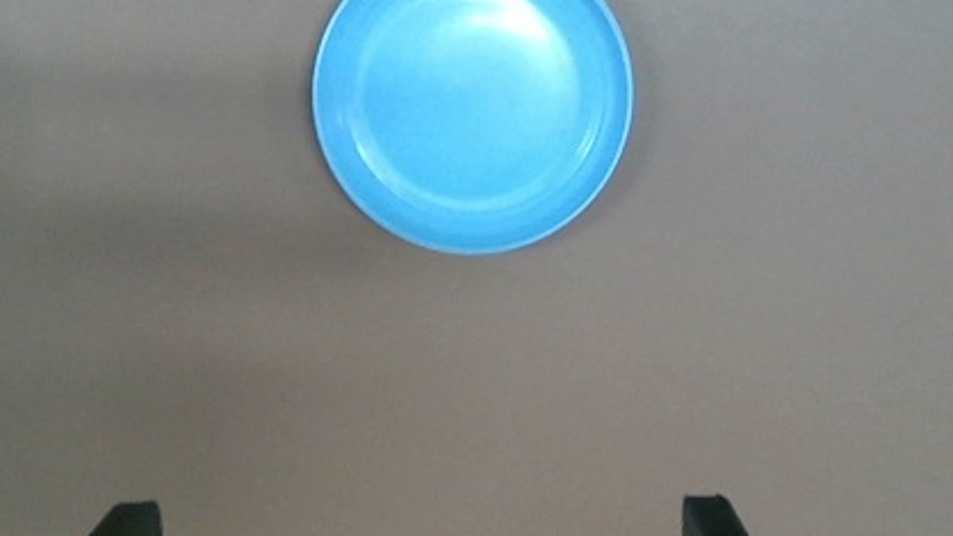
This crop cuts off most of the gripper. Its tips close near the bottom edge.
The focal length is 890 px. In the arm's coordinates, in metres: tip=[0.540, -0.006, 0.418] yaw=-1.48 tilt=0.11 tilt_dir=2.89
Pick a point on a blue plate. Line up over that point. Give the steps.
Blue plate: pixel (473, 92)
Spot straight below the gripper: (481, 145)
Error right in the picture ~ -0.005 m
Error up in the picture ~ 0.035 m
Picture right, in the arm's axes = (cos(yaw), sin(yaw)) = (cos(-1.48), sin(-1.48)) = (0.091, -0.996)
Picture up, in the arm's axes = (-sin(yaw), cos(yaw)) = (0.996, 0.091)
Move = error right * picture right + error up * picture up = -0.005 * (0.091, -0.996) + 0.035 * (0.996, 0.091) = (0.034, 0.008) m
Target = tip + move = (0.540, -0.006) + (0.034, 0.008) = (0.574, 0.002) m
Distance to move = sqrt(0.034**2 + 0.008**2) = 0.035 m
Lined up to begin with (within 0.02 m)? 0.035 >= 0.02, so no
